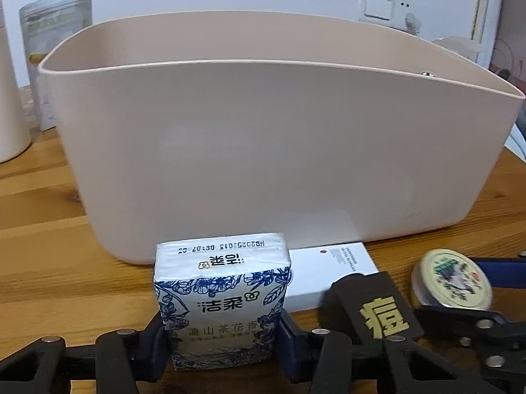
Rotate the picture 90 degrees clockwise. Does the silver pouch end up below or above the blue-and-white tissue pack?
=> above
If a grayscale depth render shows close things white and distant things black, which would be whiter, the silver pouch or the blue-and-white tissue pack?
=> the blue-and-white tissue pack
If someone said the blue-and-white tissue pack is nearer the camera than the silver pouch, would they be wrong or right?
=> right
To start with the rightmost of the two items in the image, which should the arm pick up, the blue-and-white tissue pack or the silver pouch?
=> the blue-and-white tissue pack
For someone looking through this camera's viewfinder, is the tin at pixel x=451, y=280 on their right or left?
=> right
